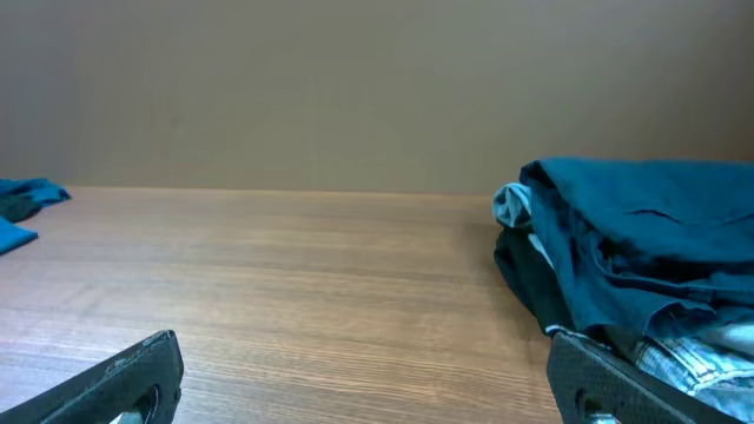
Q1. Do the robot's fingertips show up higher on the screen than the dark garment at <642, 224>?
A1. No.

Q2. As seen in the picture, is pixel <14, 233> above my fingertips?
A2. Yes.

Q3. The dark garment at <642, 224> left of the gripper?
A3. No.

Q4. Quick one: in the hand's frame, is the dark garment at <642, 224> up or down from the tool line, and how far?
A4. 2.6 inches down.

